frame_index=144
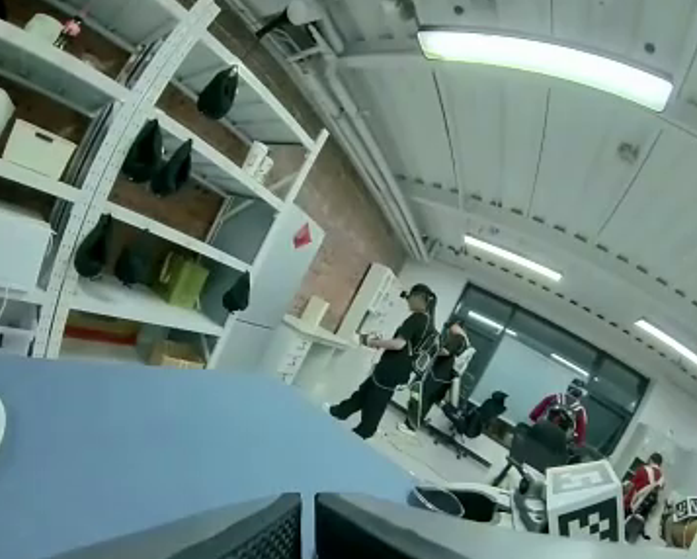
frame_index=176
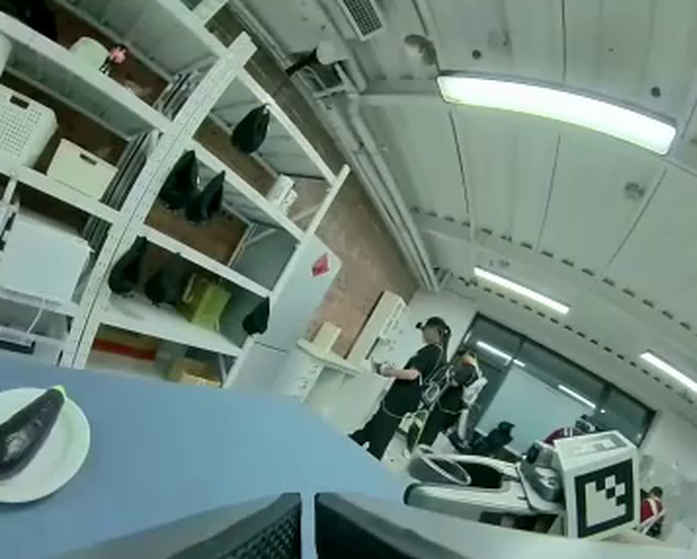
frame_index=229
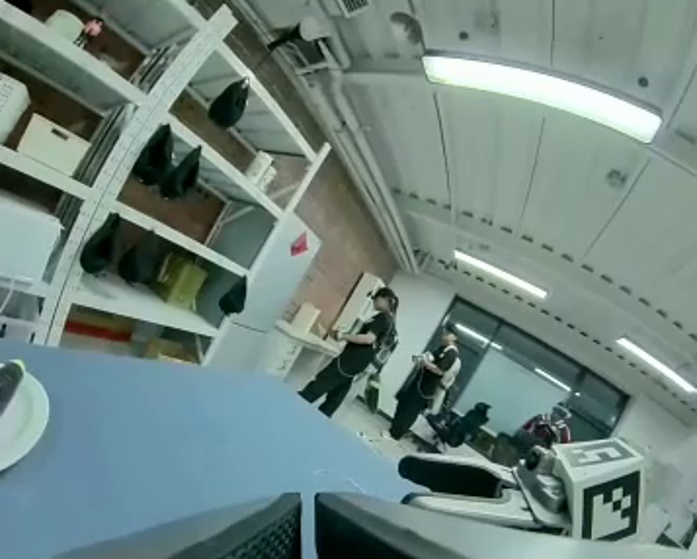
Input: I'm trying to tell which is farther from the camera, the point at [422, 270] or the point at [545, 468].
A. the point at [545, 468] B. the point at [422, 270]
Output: B.
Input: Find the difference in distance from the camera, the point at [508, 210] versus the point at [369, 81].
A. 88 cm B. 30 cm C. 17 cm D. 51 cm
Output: A.
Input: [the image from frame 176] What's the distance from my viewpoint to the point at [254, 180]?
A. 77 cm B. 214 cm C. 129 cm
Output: B.
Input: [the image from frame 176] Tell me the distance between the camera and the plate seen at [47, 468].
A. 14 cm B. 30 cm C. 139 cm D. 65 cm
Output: A.
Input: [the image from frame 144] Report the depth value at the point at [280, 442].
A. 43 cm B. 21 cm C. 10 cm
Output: A.
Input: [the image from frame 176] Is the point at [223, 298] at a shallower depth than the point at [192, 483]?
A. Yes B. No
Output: B.
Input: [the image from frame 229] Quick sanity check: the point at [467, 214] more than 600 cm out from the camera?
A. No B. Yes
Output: A.
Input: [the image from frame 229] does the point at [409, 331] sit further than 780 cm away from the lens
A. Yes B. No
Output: B.
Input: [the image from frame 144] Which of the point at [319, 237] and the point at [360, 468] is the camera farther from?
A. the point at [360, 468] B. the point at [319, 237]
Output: B.
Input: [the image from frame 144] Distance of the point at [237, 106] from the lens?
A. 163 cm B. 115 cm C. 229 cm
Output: A.
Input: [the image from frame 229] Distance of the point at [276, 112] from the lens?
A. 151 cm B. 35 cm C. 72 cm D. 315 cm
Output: A.
